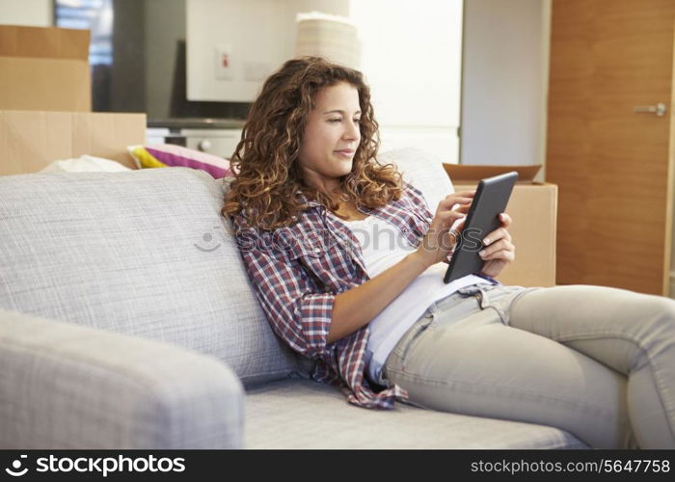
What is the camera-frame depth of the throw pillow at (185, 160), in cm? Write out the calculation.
Edges: (129, 152), (229, 166)
Real size parallel to the image plane ≈ 25.4 cm
Size in the image = sqrt((229 - 129)^2 + (166 - 152)^2) = 101 px
Focal length ≈ 870 px
Depth = focal length * real size / size in the image = 870 * 25.4 / 101 = 218.8 cm
